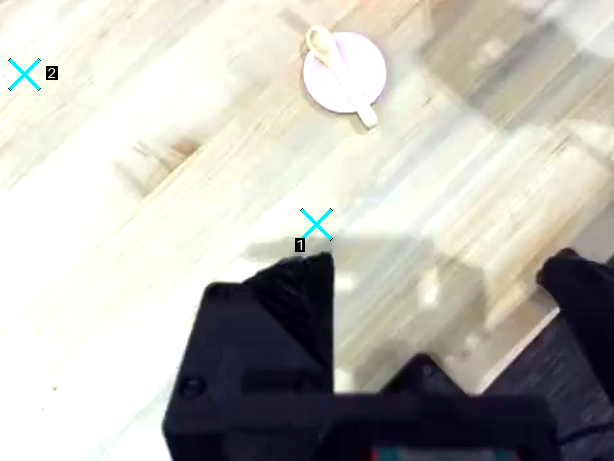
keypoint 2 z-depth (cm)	46.2
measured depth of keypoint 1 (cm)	44.9
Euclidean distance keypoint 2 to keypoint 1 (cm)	31.2
